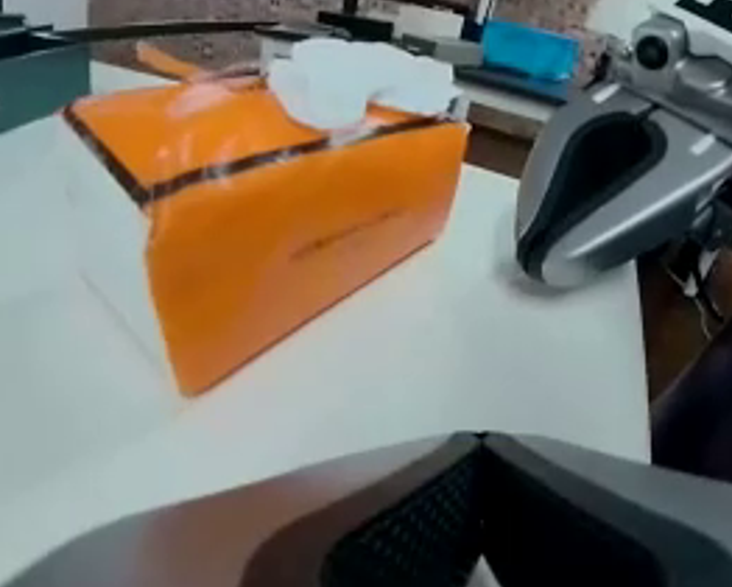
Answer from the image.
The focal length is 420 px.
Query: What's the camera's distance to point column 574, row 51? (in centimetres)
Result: 114.6 cm
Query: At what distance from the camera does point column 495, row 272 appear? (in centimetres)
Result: 22.1 cm
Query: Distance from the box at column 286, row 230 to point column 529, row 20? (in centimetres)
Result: 325.3 cm
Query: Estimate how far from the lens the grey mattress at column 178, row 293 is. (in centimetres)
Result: Not in the image
